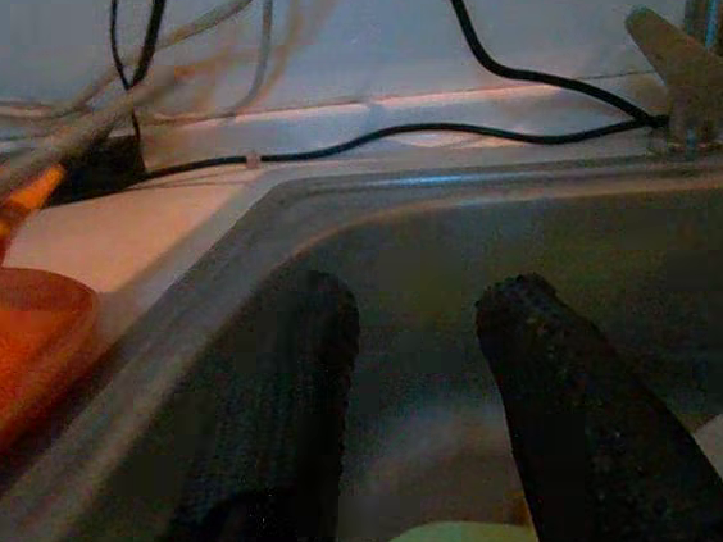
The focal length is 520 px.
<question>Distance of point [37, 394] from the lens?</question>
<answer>15.4 cm</answer>
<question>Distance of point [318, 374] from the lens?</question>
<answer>7.1 cm</answer>
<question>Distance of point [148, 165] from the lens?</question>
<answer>41.0 cm</answer>
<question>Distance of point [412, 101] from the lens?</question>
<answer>36.7 cm</answer>
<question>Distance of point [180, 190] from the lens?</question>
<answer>37.1 cm</answer>
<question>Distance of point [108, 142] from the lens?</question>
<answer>39.6 cm</answer>
